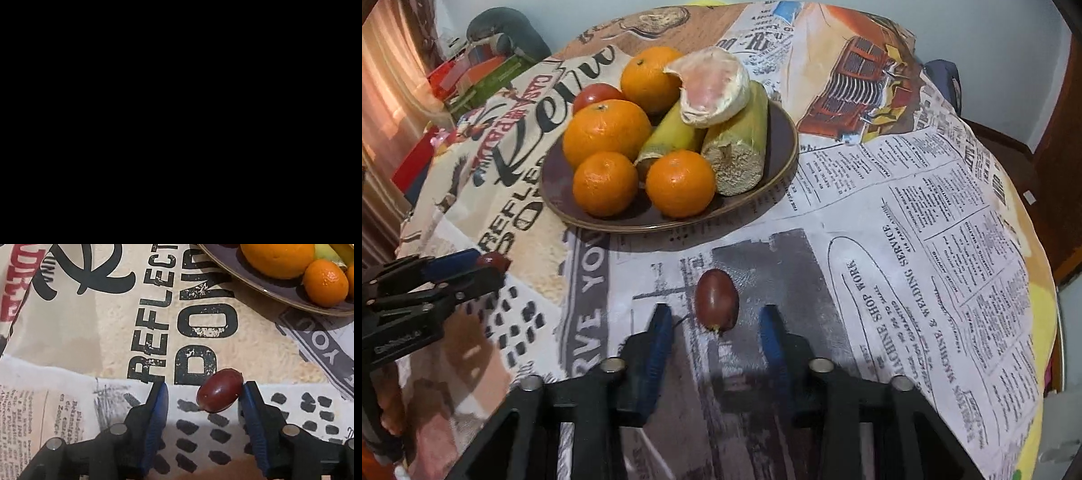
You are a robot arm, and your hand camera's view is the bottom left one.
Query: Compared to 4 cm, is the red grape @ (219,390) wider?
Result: No.
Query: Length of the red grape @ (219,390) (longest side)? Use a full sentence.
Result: At its longest, the red grape @ (219,390) measures roughly 3.0 cm.
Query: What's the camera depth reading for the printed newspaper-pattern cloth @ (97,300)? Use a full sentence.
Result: From the viewpoint of this photo, the printed newspaper-pattern cloth @ (97,300) is 15.1 cm away.
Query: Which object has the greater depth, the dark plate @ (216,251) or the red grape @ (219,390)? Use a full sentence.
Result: Of the dark plate @ (216,251) and the red grape @ (219,390), the camera is farther from the dark plate.
